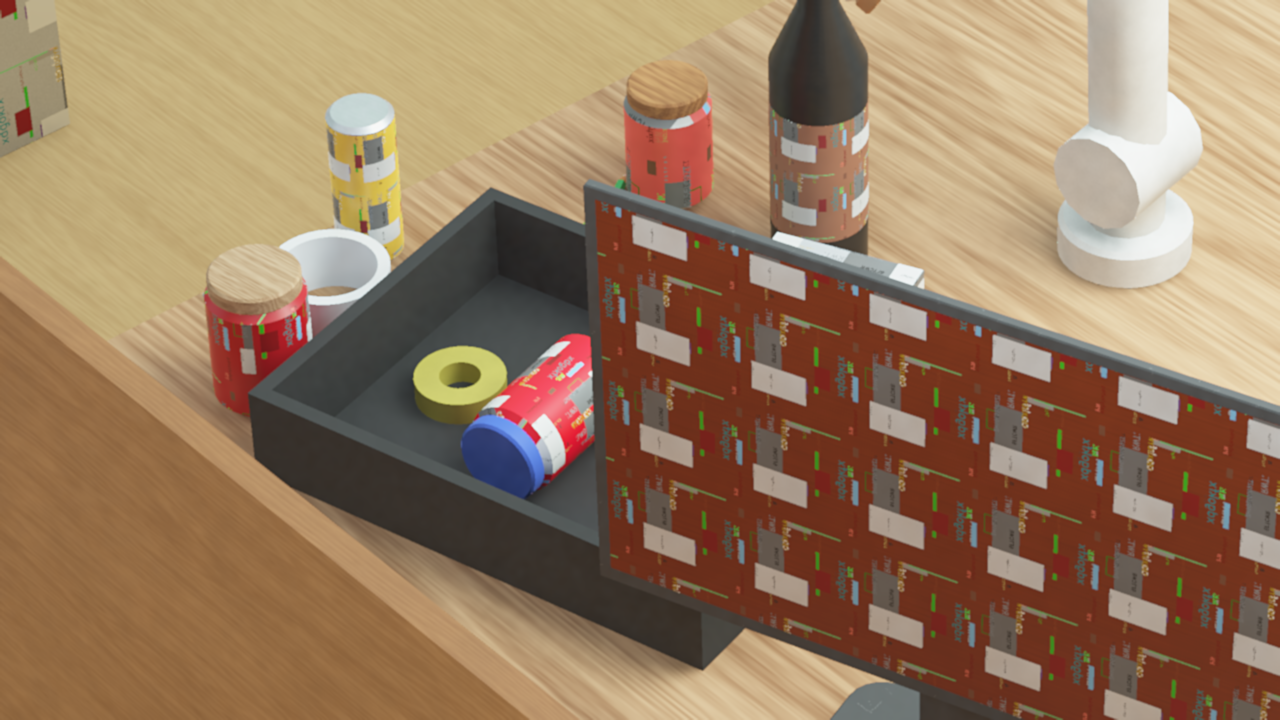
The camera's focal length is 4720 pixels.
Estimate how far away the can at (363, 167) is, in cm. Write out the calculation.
Physical span ≈ 11.3 cm
Endpoints: (358, 94), (369, 236)
Span in the image = √((369 − 358)² + (236 − 94)²) = 142 px
Depth = focal length × physical span / span in the image = 4720 × 11.3 / 142 = 375.6 cm
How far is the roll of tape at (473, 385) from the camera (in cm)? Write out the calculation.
Physical span ≈ 6.9 cm
Endpoints: (414, 385), (506, 385)
Span in the image = 506 − 414 = 92 px
Depth = focal length × physical span / span in the image = 4720 × 6.9 / 92 = 354.0 cm
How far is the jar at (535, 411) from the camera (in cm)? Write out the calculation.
Physical span ≈ 7.1 cm
Endpoints: (511, 384), (576, 457)
Span in the image = √((576 − 511)² + (457 − 384)²) = 98 px
Depth = focal length × physical span / span in the image = 4720 × 7.1 / 98 = 342.0 cm
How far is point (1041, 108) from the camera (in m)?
3.82
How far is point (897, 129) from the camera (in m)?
3.80
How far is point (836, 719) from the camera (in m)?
3.25
